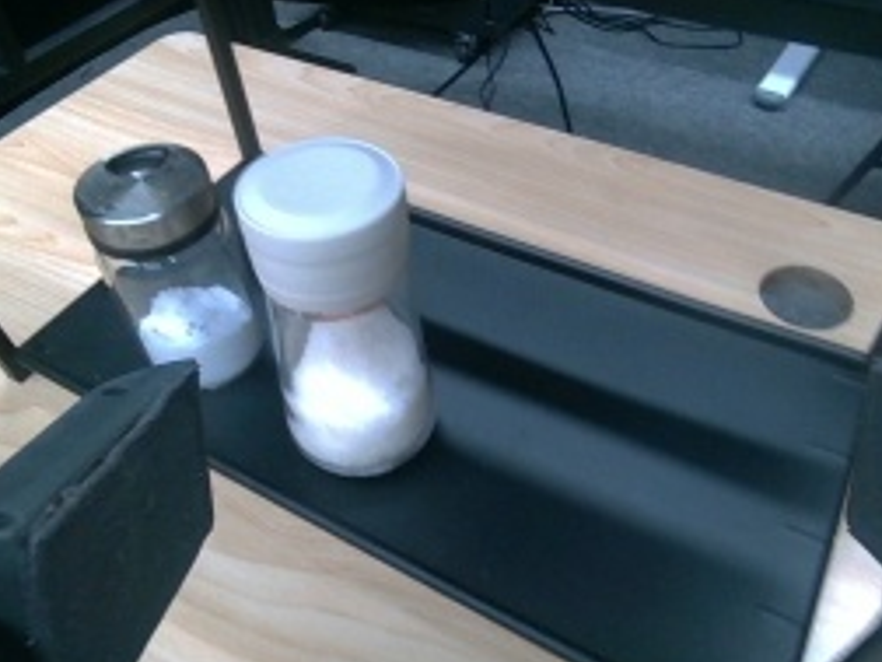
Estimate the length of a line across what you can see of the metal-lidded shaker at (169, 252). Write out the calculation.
Actual size: about 11.3 cm
Opposite edges: (130, 148), (220, 384)
Size in pixels = sqrt((220 - 130)^2 + (384 - 148)^2) = 253 px
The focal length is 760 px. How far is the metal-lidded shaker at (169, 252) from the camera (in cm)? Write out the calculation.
Depth = focal length * actual size / size in pixels = 760 * 11.3 / 253 = 33.9 cm
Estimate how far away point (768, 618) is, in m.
0.284
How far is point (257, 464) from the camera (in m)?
0.340
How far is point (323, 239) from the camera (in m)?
0.237
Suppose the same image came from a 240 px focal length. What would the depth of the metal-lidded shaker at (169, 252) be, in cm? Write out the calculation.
Depth = focal length * actual size / size in pixels = 240 * 11.3 / 253 = 10.7 cm
